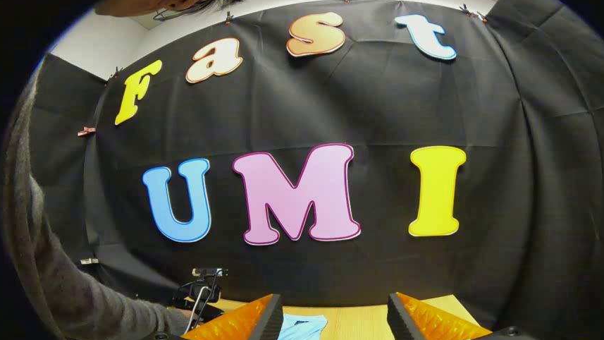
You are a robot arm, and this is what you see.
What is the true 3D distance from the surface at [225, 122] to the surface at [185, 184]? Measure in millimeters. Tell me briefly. I'd say 271 millimetres.
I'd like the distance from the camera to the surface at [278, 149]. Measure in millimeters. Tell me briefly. Looks like 662 millimetres.
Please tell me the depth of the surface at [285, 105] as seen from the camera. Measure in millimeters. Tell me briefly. Depth: 661 millimetres.
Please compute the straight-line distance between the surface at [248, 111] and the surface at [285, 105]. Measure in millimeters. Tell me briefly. Straight line: 120 millimetres.
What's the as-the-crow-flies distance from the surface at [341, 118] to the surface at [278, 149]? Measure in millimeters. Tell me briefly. Somewhere around 210 millimetres.
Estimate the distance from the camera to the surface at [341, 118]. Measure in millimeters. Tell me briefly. Roughly 631 millimetres from the viewpoint.
